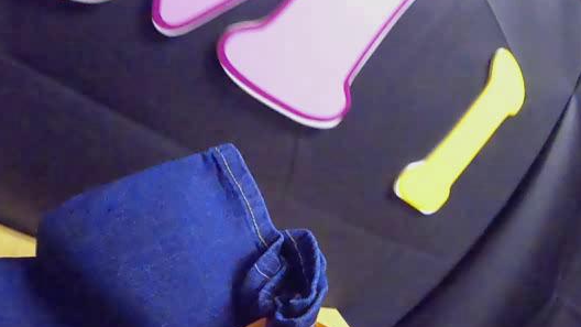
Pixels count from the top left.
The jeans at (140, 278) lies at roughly 4.9in from the camera.
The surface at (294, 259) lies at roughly 5.8in from the camera.
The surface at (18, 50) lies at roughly 7.9in from the camera.
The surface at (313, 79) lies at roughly 12.7in from the camera.
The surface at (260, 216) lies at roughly 5.9in from the camera.
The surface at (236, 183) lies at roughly 5.9in from the camera.
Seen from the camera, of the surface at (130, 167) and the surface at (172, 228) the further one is the surface at (130, 167).
